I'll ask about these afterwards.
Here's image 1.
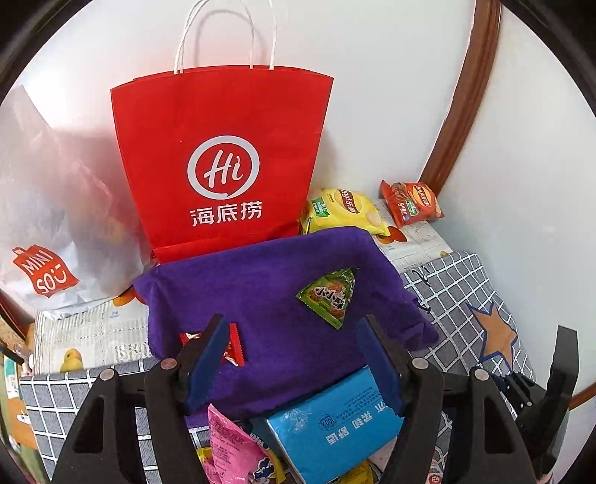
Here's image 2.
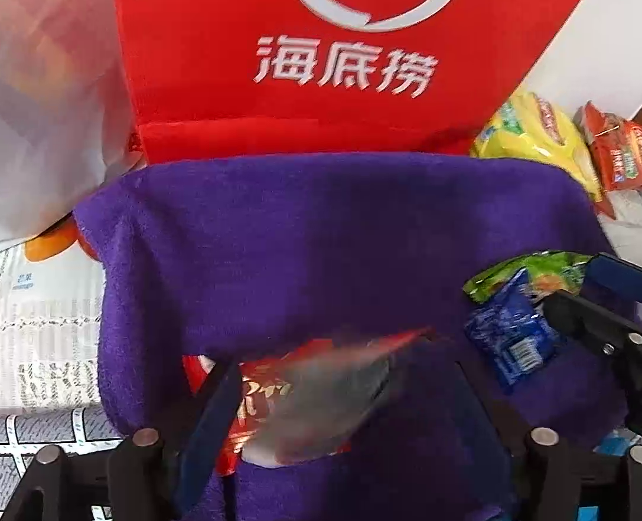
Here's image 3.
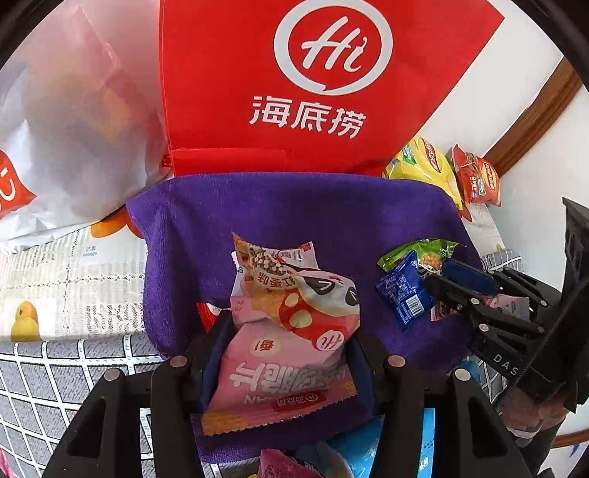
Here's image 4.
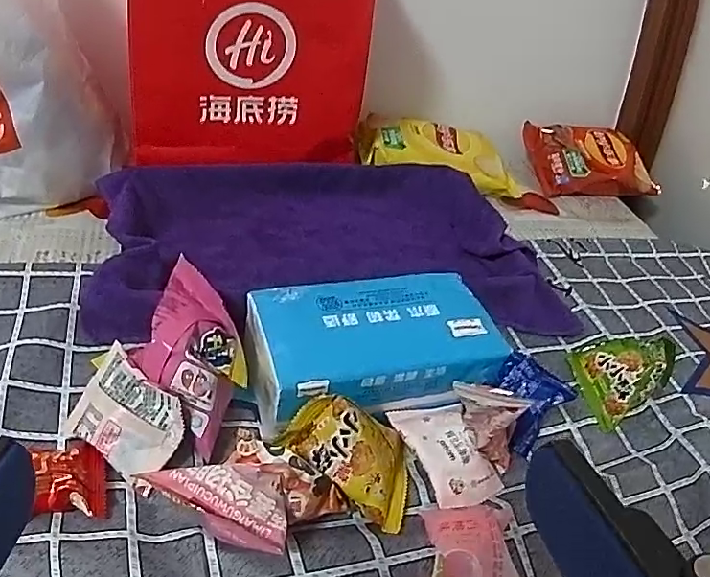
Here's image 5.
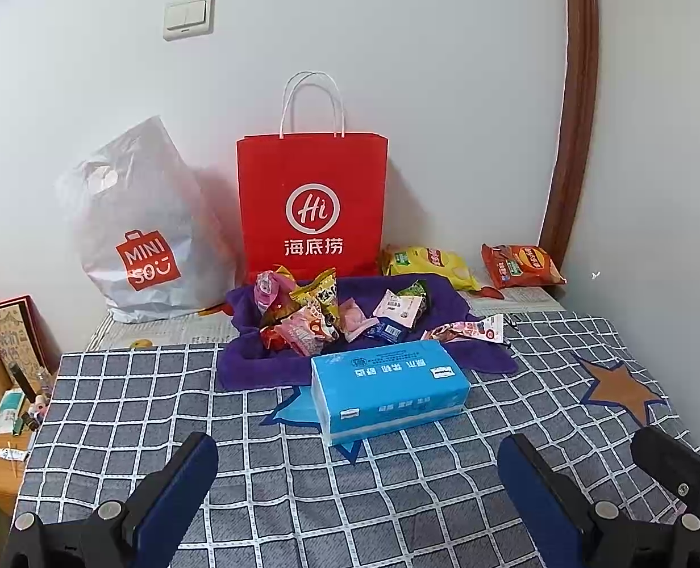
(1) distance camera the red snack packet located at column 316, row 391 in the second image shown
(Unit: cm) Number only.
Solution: 14.4
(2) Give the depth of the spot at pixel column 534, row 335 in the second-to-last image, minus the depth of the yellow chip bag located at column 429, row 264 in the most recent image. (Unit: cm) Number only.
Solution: -18.0
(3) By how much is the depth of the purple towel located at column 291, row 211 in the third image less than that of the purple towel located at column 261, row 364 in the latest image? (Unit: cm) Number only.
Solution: 17.3
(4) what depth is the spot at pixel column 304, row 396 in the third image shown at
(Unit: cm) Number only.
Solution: 8.5
